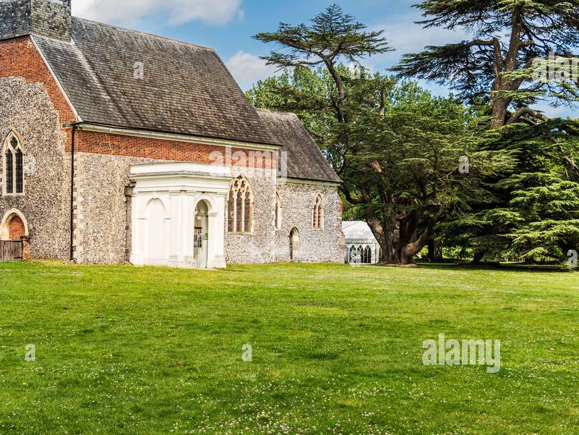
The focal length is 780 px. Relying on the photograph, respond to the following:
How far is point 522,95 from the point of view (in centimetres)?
4744

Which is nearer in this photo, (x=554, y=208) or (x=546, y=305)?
(x=546, y=305)

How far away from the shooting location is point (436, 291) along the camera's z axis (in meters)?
26.4

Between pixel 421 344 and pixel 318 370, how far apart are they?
3243 millimetres

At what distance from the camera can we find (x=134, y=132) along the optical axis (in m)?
35.8

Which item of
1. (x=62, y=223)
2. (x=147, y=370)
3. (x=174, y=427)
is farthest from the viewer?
(x=62, y=223)

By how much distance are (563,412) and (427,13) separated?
142ft

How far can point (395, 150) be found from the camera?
47263 mm

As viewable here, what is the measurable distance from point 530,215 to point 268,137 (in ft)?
51.1

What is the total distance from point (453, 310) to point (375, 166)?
3185 centimetres

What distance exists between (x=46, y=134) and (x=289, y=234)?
690 inches

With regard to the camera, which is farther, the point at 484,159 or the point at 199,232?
the point at 484,159

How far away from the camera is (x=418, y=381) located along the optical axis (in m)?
11.6

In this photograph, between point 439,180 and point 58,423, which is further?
point 439,180

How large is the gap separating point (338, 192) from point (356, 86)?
27.1ft

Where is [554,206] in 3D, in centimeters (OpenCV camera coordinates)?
(1487, -62, 4452)

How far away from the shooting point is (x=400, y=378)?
11.8m

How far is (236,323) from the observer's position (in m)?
16.6

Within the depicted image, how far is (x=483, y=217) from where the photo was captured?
1833 inches

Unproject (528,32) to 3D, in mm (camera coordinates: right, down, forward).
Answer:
(15158, -11791, 50082)

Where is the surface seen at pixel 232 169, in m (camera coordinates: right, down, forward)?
(-3.08, -2.61, 41.72)

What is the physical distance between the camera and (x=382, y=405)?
10093 millimetres

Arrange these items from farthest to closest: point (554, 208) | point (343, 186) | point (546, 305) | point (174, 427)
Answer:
1. point (343, 186)
2. point (554, 208)
3. point (546, 305)
4. point (174, 427)
